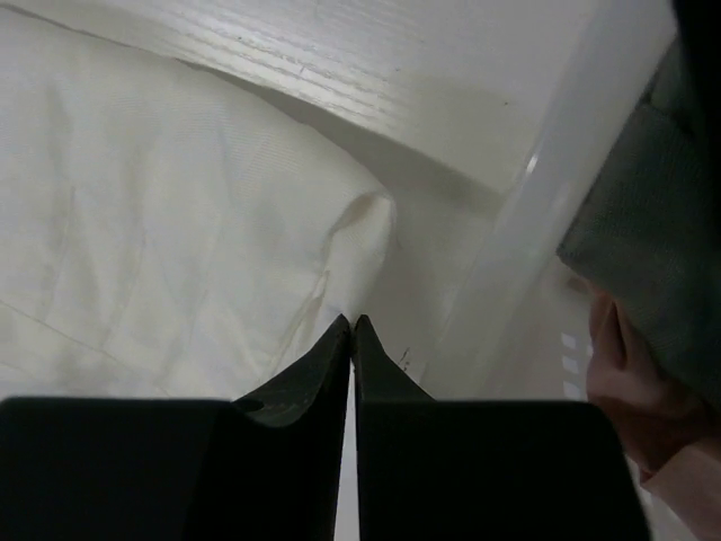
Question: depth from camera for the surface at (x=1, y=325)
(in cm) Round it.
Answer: 23 cm

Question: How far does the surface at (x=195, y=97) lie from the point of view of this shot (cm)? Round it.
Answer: 17 cm

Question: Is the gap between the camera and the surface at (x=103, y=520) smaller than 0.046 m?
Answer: yes

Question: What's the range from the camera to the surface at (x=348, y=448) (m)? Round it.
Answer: 0.05 m

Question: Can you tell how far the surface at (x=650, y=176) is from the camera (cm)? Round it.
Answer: 15 cm

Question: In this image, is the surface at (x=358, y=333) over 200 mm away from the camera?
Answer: no

